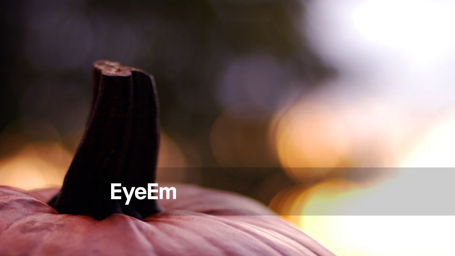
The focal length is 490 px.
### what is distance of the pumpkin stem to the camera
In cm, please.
Around 20.7 cm.

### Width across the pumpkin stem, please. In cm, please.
3.2 cm, roughly.

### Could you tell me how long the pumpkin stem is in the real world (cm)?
It measures roughly 6.5 cm.

